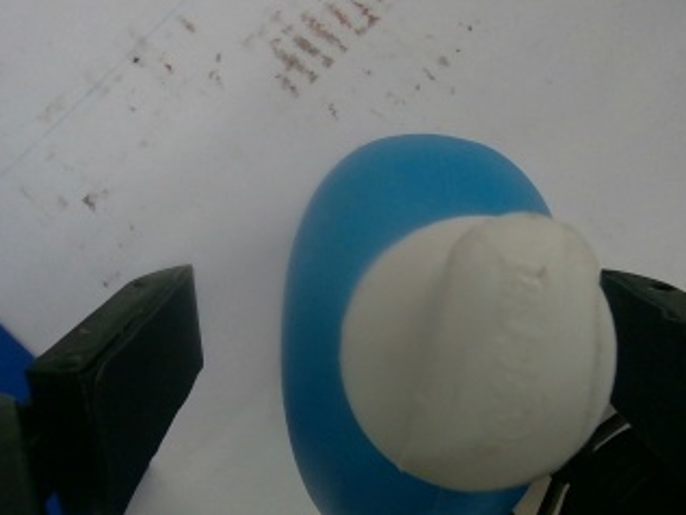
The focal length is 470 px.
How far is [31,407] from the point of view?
0.062m

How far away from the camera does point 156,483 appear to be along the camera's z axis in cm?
24.0

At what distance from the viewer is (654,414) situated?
0.077 meters

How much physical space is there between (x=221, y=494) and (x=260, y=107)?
20.0 centimetres

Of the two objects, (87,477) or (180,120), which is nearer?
(87,477)

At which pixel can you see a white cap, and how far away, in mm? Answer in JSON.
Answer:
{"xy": [475, 351], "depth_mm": 47}

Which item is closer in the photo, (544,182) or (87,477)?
(87,477)

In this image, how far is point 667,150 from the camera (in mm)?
247

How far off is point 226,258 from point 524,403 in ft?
0.684

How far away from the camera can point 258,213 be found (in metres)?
0.240

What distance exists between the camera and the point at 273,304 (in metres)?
0.241

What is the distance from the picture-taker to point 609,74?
24.6 centimetres

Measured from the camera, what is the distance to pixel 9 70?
23.7 cm

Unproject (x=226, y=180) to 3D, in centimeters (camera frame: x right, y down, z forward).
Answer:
(-6.0, -3.9, 24.0)

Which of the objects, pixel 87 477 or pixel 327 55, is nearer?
pixel 87 477

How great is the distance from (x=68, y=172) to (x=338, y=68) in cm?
14.8

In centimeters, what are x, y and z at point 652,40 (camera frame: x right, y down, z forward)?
(16.4, -11.5, 24.7)

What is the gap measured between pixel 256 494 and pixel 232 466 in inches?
0.76
